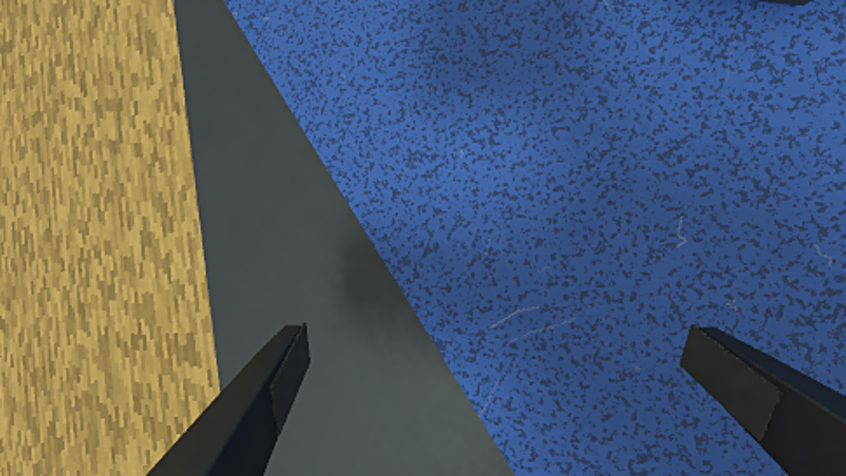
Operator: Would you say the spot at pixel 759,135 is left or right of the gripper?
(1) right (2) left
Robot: 1
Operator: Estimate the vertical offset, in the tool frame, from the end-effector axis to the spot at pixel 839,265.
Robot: 1.5 centimeters up
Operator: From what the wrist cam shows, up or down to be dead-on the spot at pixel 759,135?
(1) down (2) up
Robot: 2
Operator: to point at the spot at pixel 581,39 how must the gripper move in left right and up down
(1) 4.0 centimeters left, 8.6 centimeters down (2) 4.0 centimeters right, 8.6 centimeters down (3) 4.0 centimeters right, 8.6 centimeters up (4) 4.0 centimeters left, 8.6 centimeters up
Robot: 3
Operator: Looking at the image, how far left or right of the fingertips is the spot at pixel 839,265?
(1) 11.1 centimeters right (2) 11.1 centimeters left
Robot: 1
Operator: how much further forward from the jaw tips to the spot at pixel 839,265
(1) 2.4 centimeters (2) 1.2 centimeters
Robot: 1
